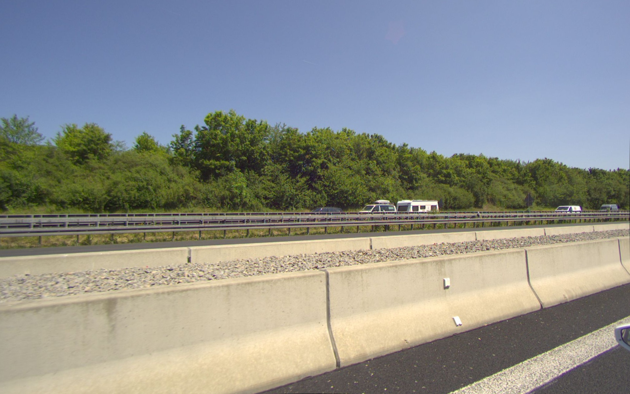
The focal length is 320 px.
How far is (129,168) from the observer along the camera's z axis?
38.8 m

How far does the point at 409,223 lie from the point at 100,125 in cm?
3908

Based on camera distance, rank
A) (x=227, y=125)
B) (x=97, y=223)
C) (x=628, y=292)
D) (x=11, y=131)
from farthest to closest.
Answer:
(x=227, y=125) → (x=11, y=131) → (x=97, y=223) → (x=628, y=292)

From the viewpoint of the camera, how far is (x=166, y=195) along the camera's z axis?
37.2 meters

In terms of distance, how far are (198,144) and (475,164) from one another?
5751cm

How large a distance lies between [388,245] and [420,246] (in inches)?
26.4

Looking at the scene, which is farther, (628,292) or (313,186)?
(313,186)

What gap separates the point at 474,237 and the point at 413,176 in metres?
51.9

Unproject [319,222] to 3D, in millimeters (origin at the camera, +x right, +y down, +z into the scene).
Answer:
(122, 1432, 20834)

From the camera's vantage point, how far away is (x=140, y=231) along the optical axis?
17.7m

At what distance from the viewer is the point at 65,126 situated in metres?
42.8

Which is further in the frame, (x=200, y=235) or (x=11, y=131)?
(x=11, y=131)

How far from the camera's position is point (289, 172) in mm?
47600

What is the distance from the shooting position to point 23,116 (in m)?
37.6

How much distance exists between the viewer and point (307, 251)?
5864 mm

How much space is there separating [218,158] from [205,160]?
260 centimetres

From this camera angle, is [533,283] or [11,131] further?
[11,131]

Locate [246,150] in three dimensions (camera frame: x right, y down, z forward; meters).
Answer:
(-9.93, -6.54, 45.03)

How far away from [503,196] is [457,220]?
45.9 meters

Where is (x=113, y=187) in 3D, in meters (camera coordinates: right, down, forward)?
(-21.94, -1.18, 34.81)

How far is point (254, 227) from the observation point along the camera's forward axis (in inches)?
831

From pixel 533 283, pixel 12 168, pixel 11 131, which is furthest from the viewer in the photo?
pixel 11 131

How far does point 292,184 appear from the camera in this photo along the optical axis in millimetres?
44816
